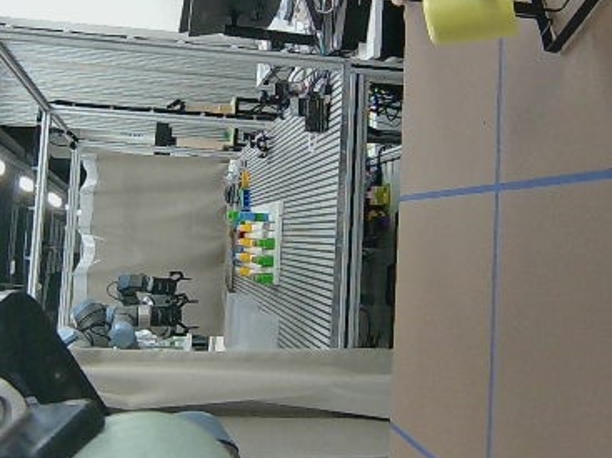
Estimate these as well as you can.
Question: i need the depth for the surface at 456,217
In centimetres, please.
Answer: 115.8 cm

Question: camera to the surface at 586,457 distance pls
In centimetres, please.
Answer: 81.0 cm

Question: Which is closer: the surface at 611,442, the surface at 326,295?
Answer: the surface at 611,442

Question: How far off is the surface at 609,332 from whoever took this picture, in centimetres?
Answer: 77.5 cm

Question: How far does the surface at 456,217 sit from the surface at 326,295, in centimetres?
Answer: 104.9 cm

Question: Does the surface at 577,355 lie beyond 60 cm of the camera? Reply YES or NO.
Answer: YES

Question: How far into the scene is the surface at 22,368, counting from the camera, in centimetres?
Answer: 35.4 cm

